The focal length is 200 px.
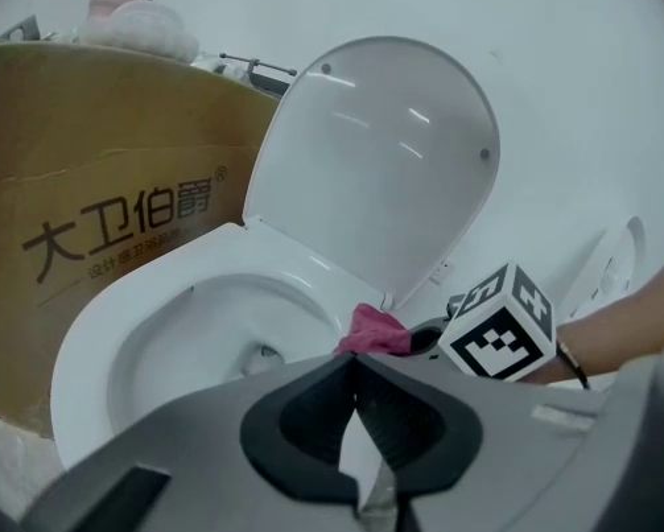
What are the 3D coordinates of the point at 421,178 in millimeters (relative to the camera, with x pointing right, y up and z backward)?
(133, 131, -264)

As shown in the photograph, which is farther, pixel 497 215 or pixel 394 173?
pixel 497 215

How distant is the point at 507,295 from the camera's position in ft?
0.335

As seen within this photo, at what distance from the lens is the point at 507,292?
0.338 feet

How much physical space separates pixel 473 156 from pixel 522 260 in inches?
18.80

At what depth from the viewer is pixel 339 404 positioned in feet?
0.305

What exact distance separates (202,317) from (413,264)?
0.382m

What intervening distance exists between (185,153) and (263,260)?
9.22 inches

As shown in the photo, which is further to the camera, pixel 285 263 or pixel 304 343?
pixel 304 343

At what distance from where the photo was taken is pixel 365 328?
25.8 cm

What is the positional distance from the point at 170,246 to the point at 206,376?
26.3 centimetres

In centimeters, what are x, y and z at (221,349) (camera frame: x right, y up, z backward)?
(-21.8, -16.3, -35.4)

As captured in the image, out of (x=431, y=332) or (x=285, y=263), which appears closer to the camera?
(x=431, y=332)

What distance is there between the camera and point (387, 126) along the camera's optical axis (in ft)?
0.812

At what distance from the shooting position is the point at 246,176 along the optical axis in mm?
458

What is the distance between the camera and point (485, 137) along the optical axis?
211mm

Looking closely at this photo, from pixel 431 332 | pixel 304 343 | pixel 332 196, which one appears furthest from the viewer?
pixel 304 343

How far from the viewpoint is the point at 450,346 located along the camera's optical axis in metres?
0.134

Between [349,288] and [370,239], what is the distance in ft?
0.304

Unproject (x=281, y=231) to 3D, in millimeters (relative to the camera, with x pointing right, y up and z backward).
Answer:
(-96, 65, -370)

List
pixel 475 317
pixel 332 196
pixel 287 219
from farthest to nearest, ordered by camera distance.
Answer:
pixel 287 219 > pixel 332 196 > pixel 475 317

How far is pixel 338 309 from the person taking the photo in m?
0.316

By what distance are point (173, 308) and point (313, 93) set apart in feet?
1.301
